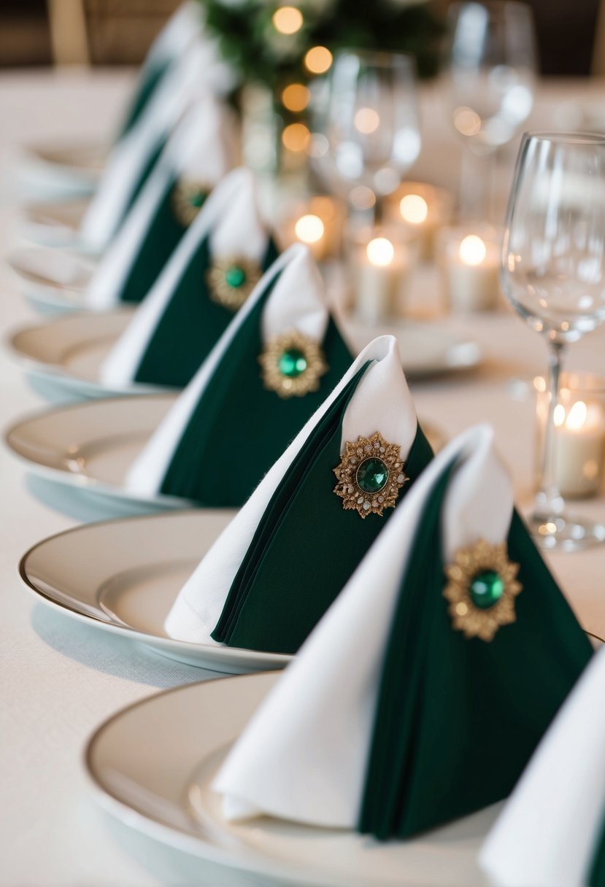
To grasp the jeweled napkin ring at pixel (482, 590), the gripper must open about 1.6 inches.
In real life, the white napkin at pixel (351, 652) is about 7.4 inches long.
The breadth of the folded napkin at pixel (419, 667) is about 6.2 inches.
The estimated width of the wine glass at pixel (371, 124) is 3.7 inches.
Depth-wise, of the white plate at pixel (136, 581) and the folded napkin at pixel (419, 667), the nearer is the folded napkin.
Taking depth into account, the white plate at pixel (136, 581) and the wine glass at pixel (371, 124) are 32.4 inches apart.
